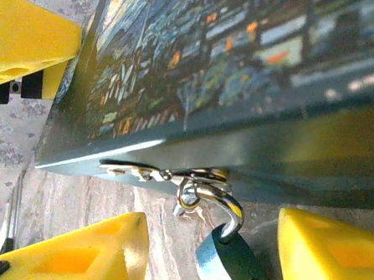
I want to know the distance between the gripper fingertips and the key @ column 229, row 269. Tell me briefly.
The separation between the fingertips and the key @ column 229, row 269 measures 1.6 cm.
